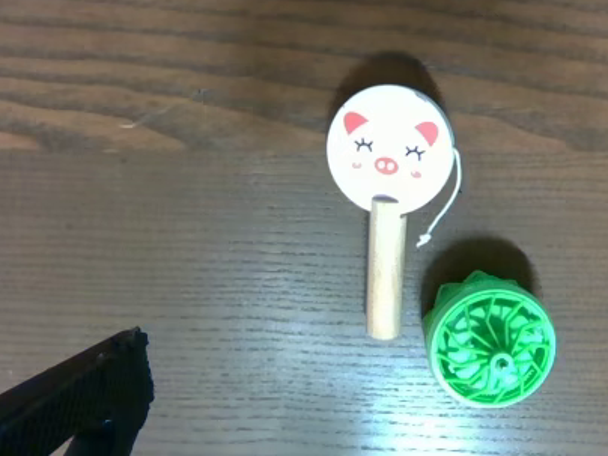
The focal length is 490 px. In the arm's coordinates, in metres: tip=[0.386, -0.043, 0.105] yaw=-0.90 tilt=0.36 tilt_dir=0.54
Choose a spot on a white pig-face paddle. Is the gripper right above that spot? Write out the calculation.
White pig-face paddle: pixel (392, 154)
Where the gripper would land: (361, 237)
Offset right in the picture ~ 0.011 m
Offset up in the picture ~ 0.037 m
Picture right, in the arm's axes = (cos(yaw), sin(yaw)) = (cos(-0.90), sin(-0.90)) = (0.622, -0.783)
Picture up, in the arm's axes = (-sin(yaw), cos(yaw)) = (0.783, 0.622)
Move = offset right * picture right + offset up * picture up = 0.011 * (0.622, -0.783) + 0.037 * (0.783, 0.622) = (0.036, 0.014) m
New position = tip + move = (0.386, -0.043) + (0.036, 0.014) = (0.422, -0.029) m
Distance to move = sqrt(0.036**2 + 0.014**2) = 0.039 m
Lined up (within 0.02 m)? 0.039 >= 0.02, so no
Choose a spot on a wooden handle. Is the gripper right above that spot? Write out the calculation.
Wooden handle: pixel (389, 221)
Where the gripper would land: (361, 237)
Offset right in the picture ~ 0.010 m
Offset up in the picture ~ 0.010 m
Picture right, in the arm's axes = (cos(yaw), sin(yaw)) = (cos(-0.90), sin(-0.90)) = (0.622, -0.783)
Picture up, in the arm's axes = (-sin(yaw), cos(yaw)) = (0.783, 0.622)
Move = offset right * picture right + offset up * picture up = 0.010 * (0.622, -0.783) + 0.010 * (0.783, 0.622) = (0.014, -0.002) m
New position = tip + move = (0.386, -0.043) + (0.014, -0.002) = (0.400, -0.045) m
Distance to move = sqrt(0.014**2 + (-0.002)**2) = 0.014 m
Lined up (within 0.02 m)? 0.014 < 0.02, so yes
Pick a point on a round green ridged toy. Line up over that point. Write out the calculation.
Round green ridged toy: pixel (488, 328)
Where the gripper would land: (361, 237)
Offset right in the picture ~ 0.049 m
Offset up in the picture ~ -0.031 m
Picture right, in the arm's axes = (cos(yaw), sin(yaw)) = (cos(-0.90), sin(-0.90)) = (0.622, -0.783)
Picture up, in the arm's axes = (-sin(yaw), cos(yaw)) = (0.783, 0.622)
Move = offset right * picture right + offset up * picture up = 0.049 * (0.622, -0.783) + (-0.031) * (0.783, 0.622) = (0.006, -0.058) m
New position = tip + move = (0.386, -0.043) + (0.006, -0.058) = (0.392, -0.101) m
Distance to move = sqrt(0.006**2 + (-0.058)**2) = 0.058 m
Lined up to begin with (within 0.02 m)? 0.058 >= 0.02, so no
